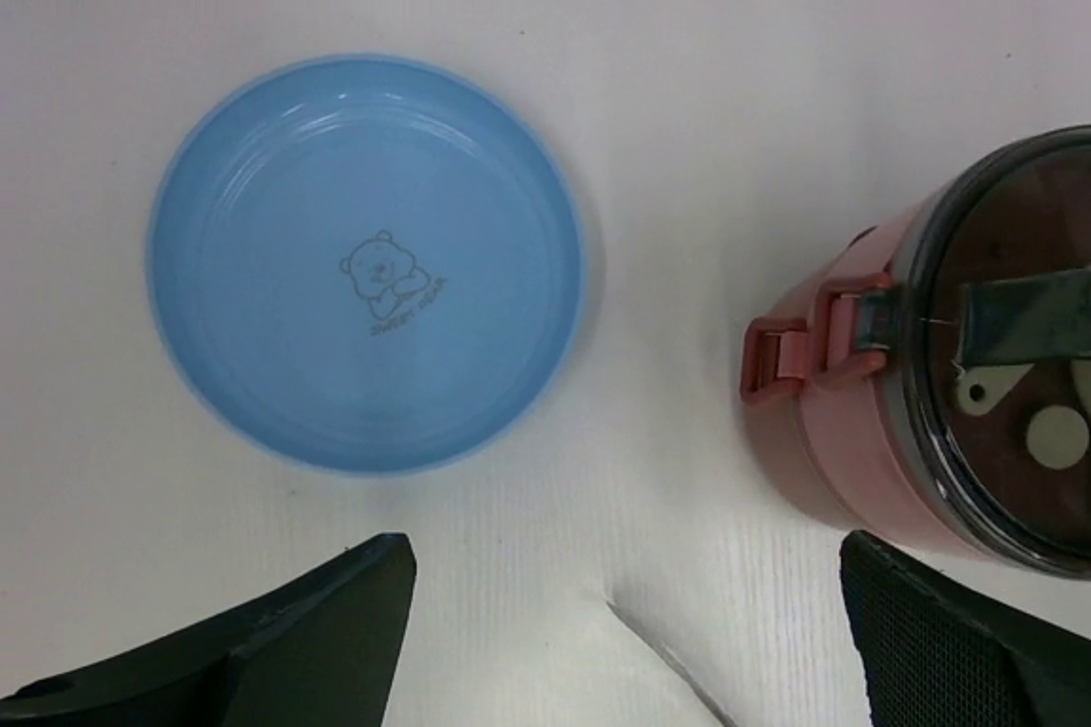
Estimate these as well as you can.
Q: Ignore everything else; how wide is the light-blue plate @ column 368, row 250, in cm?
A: roughly 19.4 cm
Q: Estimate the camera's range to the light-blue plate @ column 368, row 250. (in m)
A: 0.364 m from the camera.
